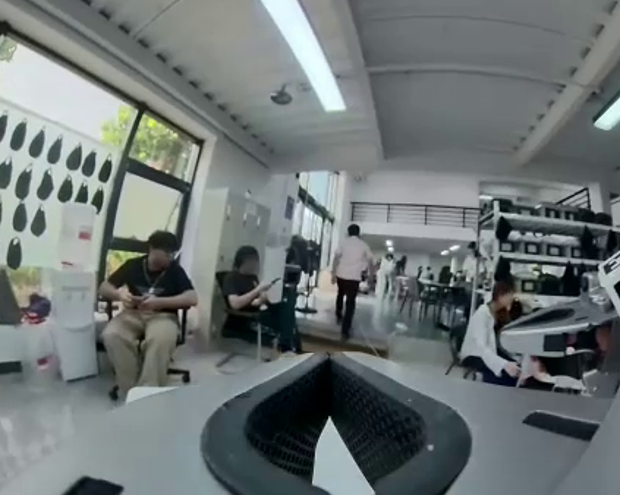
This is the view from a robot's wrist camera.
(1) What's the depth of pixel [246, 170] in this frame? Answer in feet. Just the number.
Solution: 10.4
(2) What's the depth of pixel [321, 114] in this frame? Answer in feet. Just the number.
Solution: 7.8
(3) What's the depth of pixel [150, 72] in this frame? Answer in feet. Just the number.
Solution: 4.9
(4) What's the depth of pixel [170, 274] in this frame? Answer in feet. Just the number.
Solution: 5.0
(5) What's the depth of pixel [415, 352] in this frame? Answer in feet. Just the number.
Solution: 8.5
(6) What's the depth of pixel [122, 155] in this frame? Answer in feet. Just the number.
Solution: 5.9
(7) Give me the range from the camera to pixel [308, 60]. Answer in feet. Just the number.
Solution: 4.2
